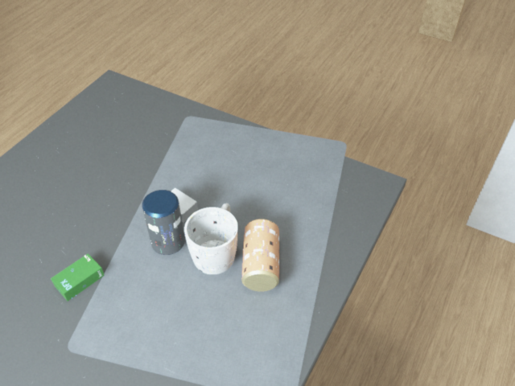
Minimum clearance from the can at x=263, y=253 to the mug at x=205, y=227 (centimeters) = 1.3cm
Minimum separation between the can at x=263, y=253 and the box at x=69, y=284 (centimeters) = 25.8cm
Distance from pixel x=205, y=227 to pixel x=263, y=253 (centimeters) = 13.6cm
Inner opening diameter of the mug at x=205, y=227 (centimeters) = 8.8cm
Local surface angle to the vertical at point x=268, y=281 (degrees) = 0°
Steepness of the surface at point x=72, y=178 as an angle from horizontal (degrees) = 0°
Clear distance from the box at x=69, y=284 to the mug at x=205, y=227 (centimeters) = 16.2cm
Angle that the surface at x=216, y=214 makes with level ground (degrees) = 88°
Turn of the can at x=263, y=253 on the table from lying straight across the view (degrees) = 88°
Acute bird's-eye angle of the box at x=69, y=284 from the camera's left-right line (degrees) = 45°
